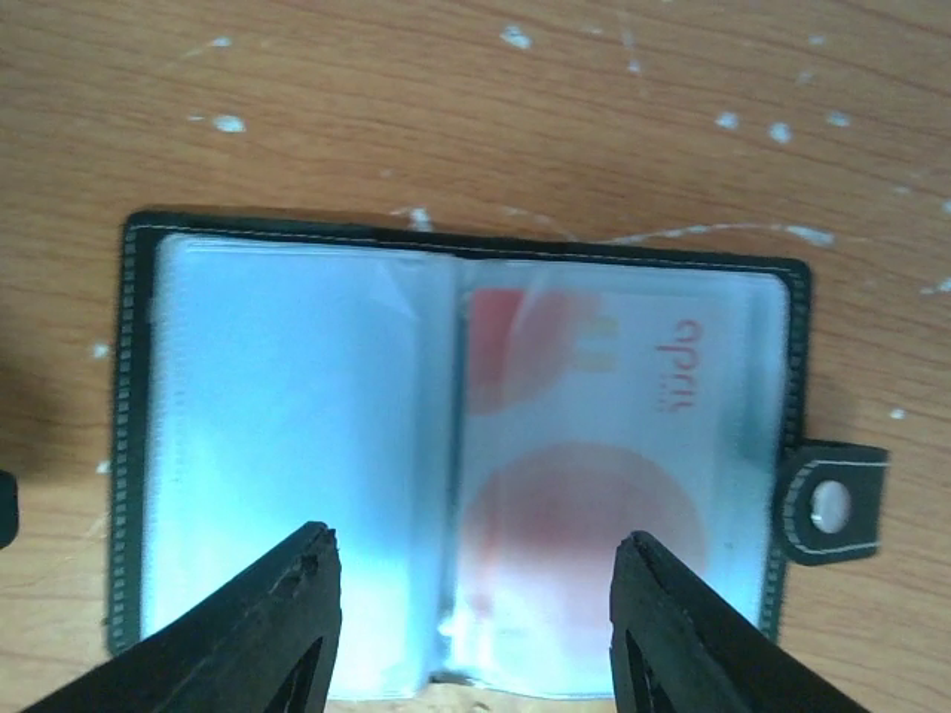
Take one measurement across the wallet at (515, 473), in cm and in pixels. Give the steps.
Physical size ≈ 16.4 cm
Edges: (113, 445), (880, 499)
Apparent size = √((880 - 113)² + (499 - 445)²) = 769 px
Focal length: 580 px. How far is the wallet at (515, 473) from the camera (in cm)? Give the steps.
Depth = focal length · physical size / apparent size = 580 · 16.4 / 769 = 12.4 cm
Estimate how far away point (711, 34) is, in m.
0.132
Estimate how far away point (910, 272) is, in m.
0.135
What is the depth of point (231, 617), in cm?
6.2
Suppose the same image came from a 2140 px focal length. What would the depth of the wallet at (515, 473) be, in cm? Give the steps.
Depth = focal length · physical size / apparent size = 2140 · 16.4 / 769 = 45.6 cm
